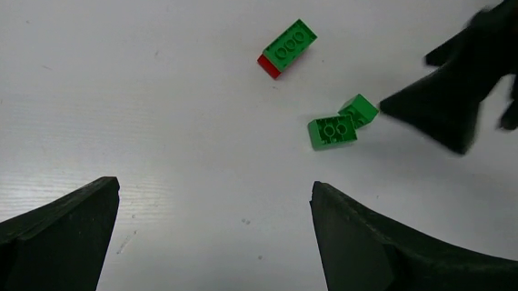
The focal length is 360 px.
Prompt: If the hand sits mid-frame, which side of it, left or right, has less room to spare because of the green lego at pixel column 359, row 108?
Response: Right.

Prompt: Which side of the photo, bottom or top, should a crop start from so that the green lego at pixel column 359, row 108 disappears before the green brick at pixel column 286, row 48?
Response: Bottom.

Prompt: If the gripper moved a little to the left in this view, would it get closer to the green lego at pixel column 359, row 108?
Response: No.

